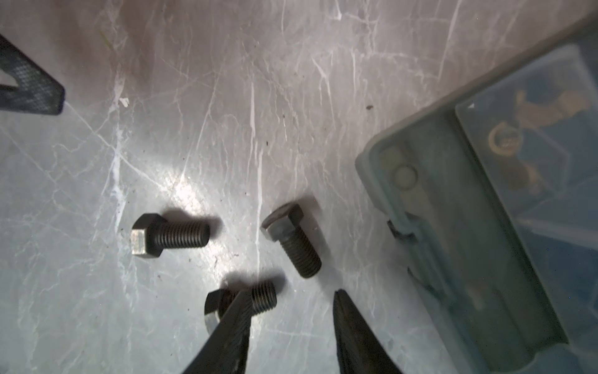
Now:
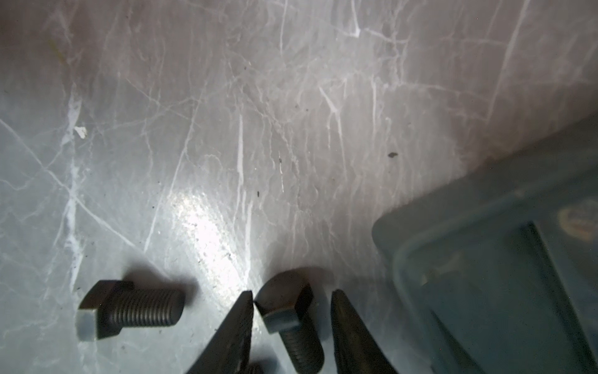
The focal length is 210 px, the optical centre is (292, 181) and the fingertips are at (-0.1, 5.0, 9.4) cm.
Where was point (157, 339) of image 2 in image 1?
[187, 267]
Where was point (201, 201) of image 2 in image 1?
[222, 151]
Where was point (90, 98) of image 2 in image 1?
[132, 74]
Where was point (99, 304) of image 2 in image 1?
[147, 226]
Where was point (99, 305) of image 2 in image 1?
[147, 227]
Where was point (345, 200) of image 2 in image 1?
[334, 144]
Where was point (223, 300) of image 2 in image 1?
[241, 230]
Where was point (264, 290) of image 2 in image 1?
[270, 215]
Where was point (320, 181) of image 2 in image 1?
[314, 130]
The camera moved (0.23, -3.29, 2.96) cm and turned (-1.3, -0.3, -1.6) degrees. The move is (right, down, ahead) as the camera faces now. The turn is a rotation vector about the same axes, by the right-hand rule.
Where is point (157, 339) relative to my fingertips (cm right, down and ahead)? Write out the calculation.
In image 1: (187, 267)
Lens distortion: small
Without the rotation = (187, 267) rotated by (1.3, 0.3, 1.6) degrees = (187, 258)
Parallax in y = 258 − 339 = -81 px
Pixels from centre = 258 − 181 = 77 px
Depth = (focal length × move down − pixels from centre × move ahead) / parallax = (210 × (-3.29) − 77 × 2.96) / (-81) = (-690.9 − 227.92) / (-81) = -918.82 / (-81) = 11.3 cm
Right of the camera ≈ -7.3 cm
Down from the camera ≈ 8.0 cm
Offset = (right, down, depth) − fingertips = (-7.3, 8.0, 11.3) − (-0.1, 5.0, 9.4) = (-7.2, 3.0, 1.9) cm
Between the fingers? no
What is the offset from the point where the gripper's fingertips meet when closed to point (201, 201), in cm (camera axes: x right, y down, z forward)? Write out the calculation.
In image 1: (222, 151)
Lens distortion: small
Without the rotation = (222, 151) rotated by (1.3, 0.3, 1.6) degrees = (224, 144)
Parallax in y = 144 − 201 = -57 px
Pixels from centre = 144 − 181 = -37 px
Depth = (focal length × move down − pixels from centre × move ahead) / parallax = (210 × (-3.29) − (-37) × 2.96) / (-57) = (-690.9 − (-109.52)) / (-57) = -581.38 / (-57) = 10.2 cm
Right of the camera = (x − centre x) × depth / focal length = (201 − 292) × 10.2 / 210 = -4.4 cm
Down from the camera = (y − centre y) × depth / focal length = (201 − 181) × 10.2 / 210 = 1.0 cm
Offset = (right, down, depth) − fingertips = (-4.4, 1.0, 10.2) − (-0.1, 5.0, 9.4) = (-4.3, -4.0, 0.8) cm
Between the fingers? no
